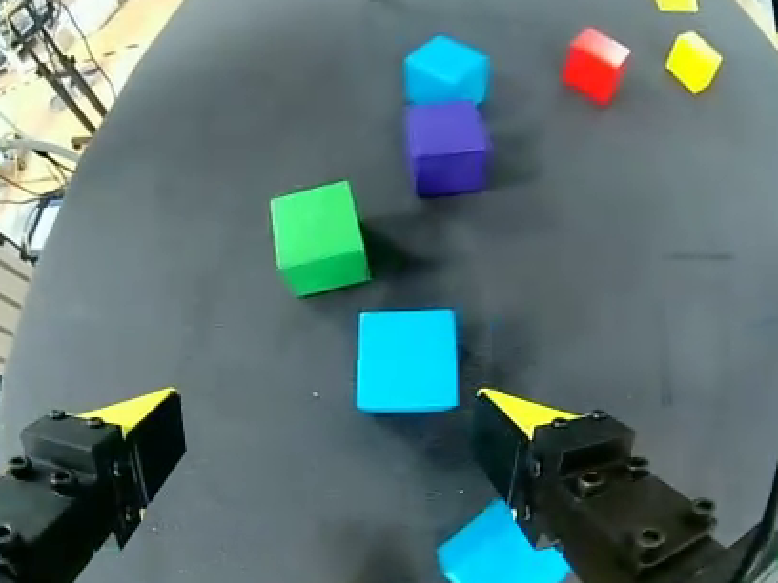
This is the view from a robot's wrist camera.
true width of the small light blue cube near (409, 345):
3.0 centimeters
width of the green cube near (319, 241):
3.0 centimeters
lens-to-purple cube near (447, 134) distance:
15.1 centimeters
greater camera distance (the small light blue cube near (409, 345), the red cube near (593, 67)):
the red cube
